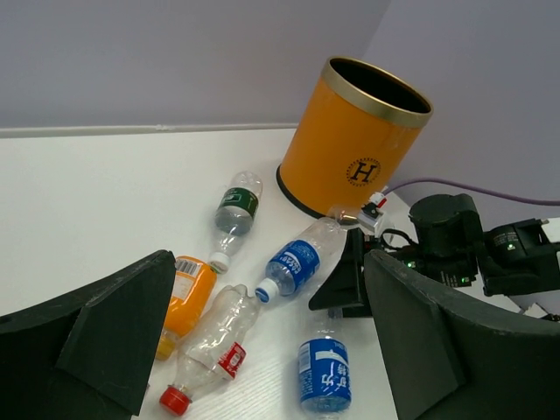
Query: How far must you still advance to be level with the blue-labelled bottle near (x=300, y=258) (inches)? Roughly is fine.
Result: 8 inches
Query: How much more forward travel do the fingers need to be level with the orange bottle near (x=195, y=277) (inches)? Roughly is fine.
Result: 5 inches
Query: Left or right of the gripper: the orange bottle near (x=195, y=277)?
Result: left
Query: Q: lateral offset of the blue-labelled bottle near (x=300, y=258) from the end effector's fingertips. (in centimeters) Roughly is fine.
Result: 3 centimeters to the right
